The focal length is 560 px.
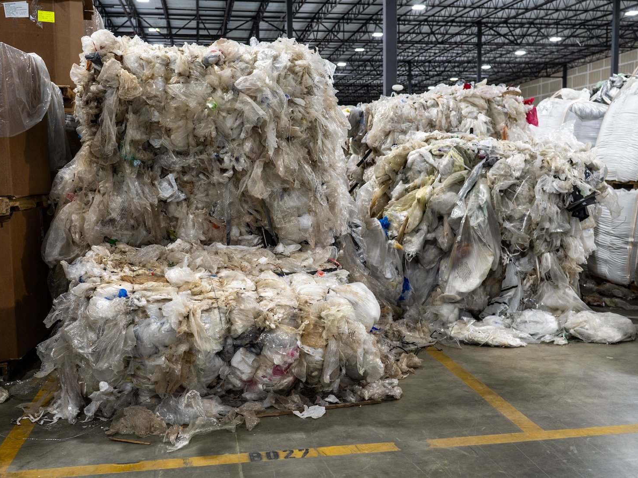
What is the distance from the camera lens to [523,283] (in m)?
5.49

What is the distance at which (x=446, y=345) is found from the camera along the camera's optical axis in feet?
16.3

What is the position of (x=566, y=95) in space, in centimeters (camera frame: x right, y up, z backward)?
(382, 222, -867)

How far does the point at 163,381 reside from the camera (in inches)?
132

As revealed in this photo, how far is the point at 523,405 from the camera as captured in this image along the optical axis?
12.1ft

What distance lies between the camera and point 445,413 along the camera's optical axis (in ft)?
11.6

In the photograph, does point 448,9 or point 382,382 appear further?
point 448,9

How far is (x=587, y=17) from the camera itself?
20530 millimetres

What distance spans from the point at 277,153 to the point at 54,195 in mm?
1868

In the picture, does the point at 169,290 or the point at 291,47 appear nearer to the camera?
the point at 169,290

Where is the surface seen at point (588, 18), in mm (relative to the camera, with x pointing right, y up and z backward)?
(9861, 8105, -20546)

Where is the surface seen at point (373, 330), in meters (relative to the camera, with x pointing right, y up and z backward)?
(0.42, -0.71, -4.30)

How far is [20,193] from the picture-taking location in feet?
13.3

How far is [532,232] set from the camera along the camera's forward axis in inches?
211

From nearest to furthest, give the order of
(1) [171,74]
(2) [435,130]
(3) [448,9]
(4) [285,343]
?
(4) [285,343]
(1) [171,74]
(2) [435,130]
(3) [448,9]

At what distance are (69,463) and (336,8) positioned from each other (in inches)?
695

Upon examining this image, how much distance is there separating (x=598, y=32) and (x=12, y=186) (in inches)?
966

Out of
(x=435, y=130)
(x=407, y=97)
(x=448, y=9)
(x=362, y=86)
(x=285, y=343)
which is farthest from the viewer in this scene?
(x=362, y=86)

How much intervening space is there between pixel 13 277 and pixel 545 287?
15.5 feet

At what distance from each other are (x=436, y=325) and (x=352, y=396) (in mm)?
1847

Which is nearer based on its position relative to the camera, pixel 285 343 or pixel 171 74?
pixel 285 343

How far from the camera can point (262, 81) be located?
159 inches

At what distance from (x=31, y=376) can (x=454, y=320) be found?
144 inches
